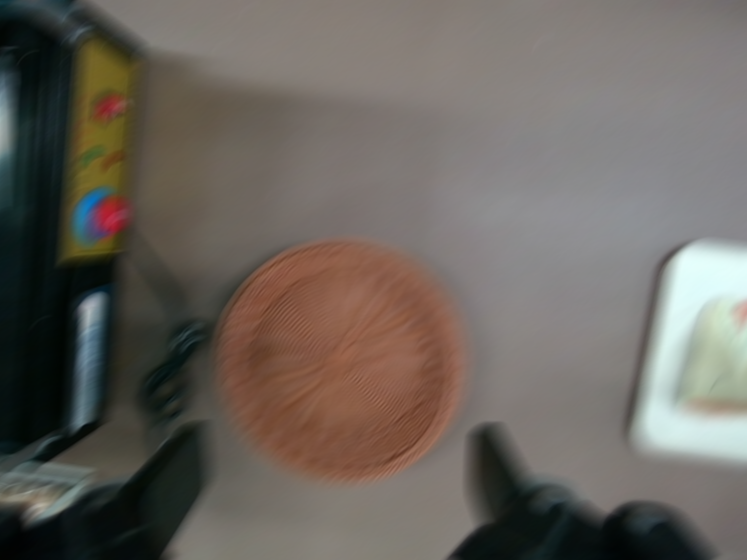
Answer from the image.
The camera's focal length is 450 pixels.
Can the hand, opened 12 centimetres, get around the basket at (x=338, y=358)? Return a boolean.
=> False
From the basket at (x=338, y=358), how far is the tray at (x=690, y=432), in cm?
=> 45.8
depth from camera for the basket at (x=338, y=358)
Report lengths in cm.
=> 56.6
